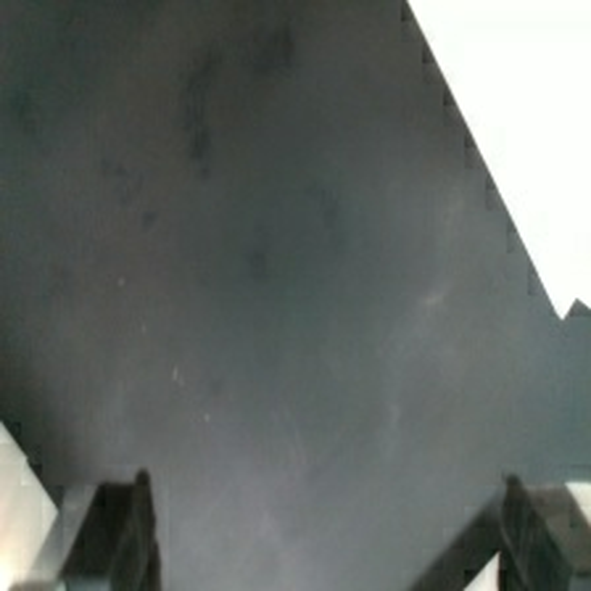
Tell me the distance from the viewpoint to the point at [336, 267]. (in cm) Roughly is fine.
The z-distance from the camera to the point at [336, 267] is 16 cm.

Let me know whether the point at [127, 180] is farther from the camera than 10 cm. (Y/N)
Y

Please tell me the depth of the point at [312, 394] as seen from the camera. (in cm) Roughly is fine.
The depth of the point at [312, 394] is 17 cm.

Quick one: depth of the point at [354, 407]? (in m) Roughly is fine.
The point at [354, 407] lies at roughly 0.18 m from the camera.

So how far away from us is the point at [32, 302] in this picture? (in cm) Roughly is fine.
The camera sees the point at [32, 302] at a depth of 15 cm.

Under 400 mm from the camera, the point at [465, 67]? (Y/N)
Y

